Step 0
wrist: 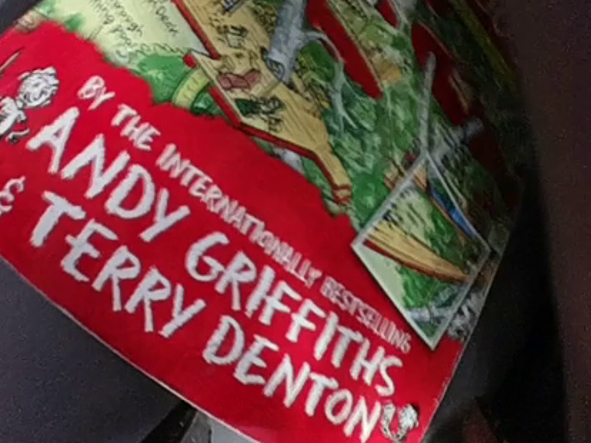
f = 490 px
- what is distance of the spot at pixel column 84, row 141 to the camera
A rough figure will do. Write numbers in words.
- seven centimetres
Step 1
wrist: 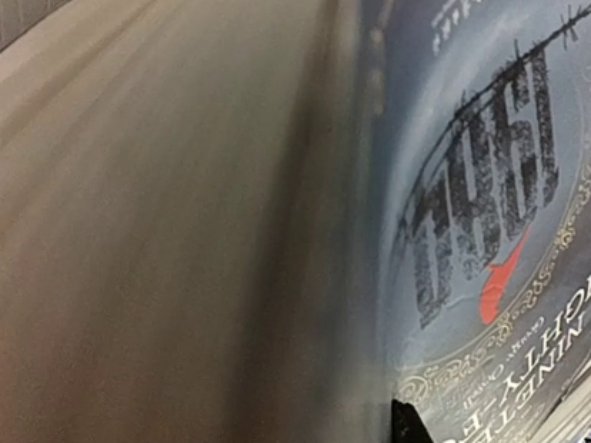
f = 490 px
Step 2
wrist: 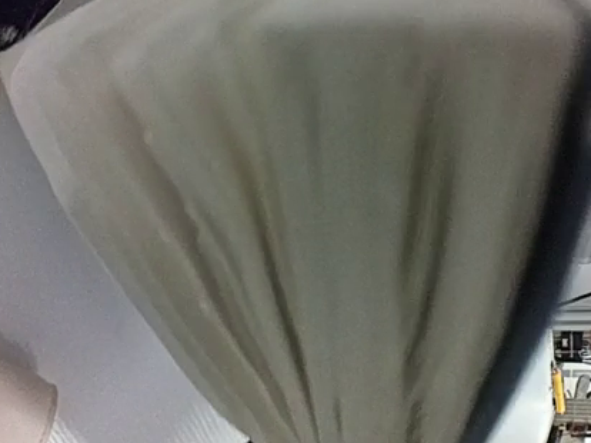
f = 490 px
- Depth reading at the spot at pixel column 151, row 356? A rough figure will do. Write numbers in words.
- twenty centimetres
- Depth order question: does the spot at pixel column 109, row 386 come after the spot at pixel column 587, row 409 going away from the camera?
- no
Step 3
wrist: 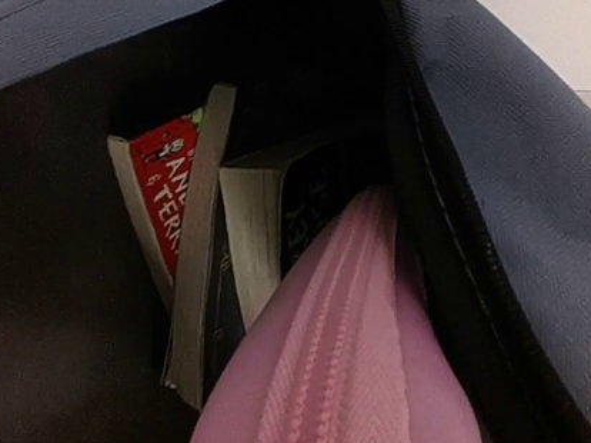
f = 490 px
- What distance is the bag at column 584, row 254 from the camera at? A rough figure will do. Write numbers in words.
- eight centimetres
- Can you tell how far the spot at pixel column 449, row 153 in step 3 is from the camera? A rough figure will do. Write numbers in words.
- nine centimetres
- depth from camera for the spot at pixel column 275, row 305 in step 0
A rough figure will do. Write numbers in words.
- nine centimetres
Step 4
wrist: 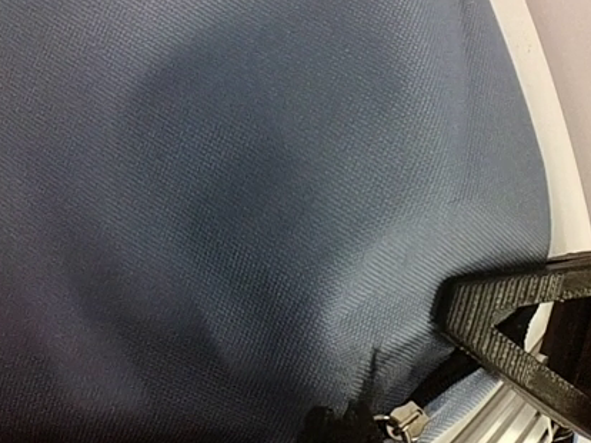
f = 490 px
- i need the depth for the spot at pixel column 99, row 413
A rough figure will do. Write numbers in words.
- twelve centimetres
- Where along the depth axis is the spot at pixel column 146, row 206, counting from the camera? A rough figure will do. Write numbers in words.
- thirteen centimetres
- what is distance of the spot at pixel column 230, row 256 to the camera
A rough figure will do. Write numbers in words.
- fourteen centimetres
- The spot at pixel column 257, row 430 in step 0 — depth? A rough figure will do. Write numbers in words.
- nine centimetres
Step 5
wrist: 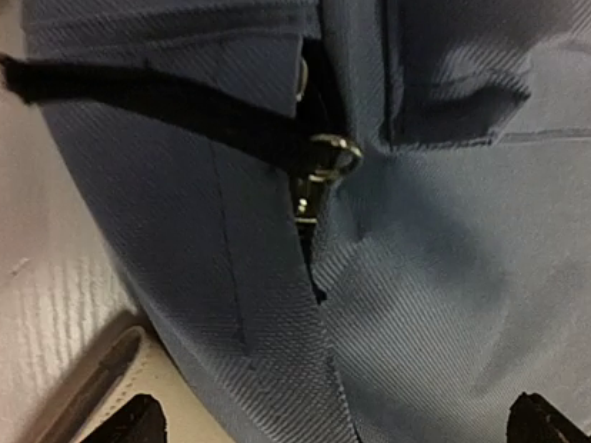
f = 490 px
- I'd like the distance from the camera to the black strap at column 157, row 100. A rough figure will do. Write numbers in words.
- ten centimetres
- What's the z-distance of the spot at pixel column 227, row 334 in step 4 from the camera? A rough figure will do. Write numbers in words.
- thirteen centimetres
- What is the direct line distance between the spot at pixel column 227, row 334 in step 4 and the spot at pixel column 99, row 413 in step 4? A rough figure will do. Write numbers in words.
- four centimetres
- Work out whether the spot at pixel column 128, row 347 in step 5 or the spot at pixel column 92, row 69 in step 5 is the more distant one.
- the spot at pixel column 128, row 347 in step 5
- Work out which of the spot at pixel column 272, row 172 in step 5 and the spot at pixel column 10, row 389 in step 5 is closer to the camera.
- the spot at pixel column 272, row 172 in step 5
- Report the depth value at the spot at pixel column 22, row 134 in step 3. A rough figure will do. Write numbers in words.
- seventeen centimetres
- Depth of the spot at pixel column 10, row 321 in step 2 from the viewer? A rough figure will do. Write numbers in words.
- fifteen centimetres
